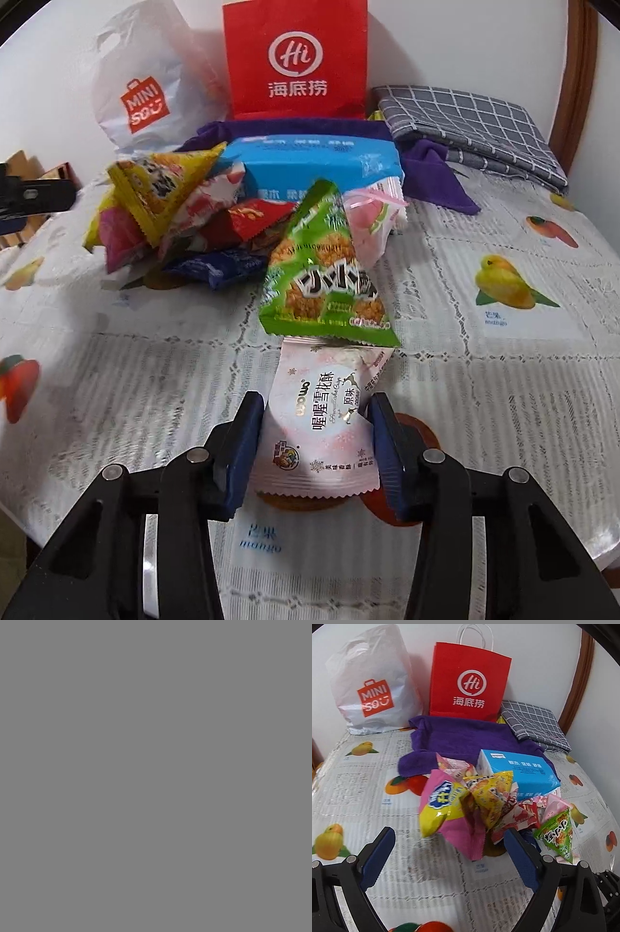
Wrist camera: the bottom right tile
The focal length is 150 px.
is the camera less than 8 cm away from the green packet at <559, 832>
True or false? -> False.
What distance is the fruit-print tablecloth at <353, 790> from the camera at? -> From the lens, the fruit-print tablecloth at <353, 790> is about 20.3 cm away.
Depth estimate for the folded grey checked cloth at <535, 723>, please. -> In camera coordinates, the folded grey checked cloth at <535, 723> has a depth of 52.2 cm.
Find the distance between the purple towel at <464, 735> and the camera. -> The purple towel at <464, 735> appears at a camera distance of 40.8 cm.
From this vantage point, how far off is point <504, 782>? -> The range from the camera to point <504, 782> is 17.8 cm.
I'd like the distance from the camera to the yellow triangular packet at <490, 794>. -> The yellow triangular packet at <490, 794> is at a depth of 15.7 cm.
